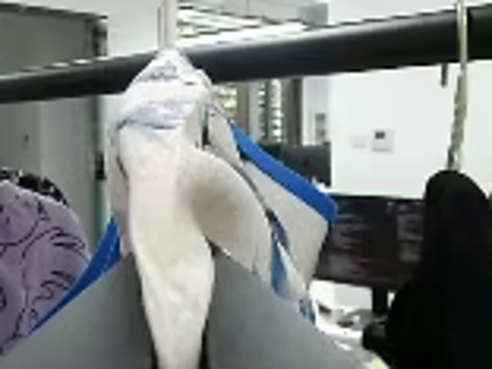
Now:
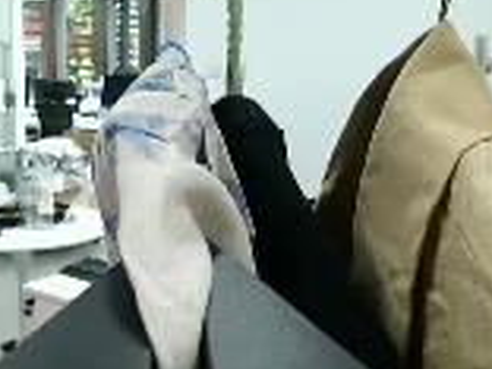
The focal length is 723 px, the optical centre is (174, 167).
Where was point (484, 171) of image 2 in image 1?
out of view
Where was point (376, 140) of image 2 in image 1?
out of view
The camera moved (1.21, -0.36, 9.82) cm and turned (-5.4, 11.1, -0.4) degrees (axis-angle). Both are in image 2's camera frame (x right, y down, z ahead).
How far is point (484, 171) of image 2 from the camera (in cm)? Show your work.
In image 1: out of view, so can't triangulate
Depth by eye ≈ 23.1 cm
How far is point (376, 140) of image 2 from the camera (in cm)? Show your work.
In image 1: out of view, so can't triangulate
Depth by eye ≈ 27.3 cm
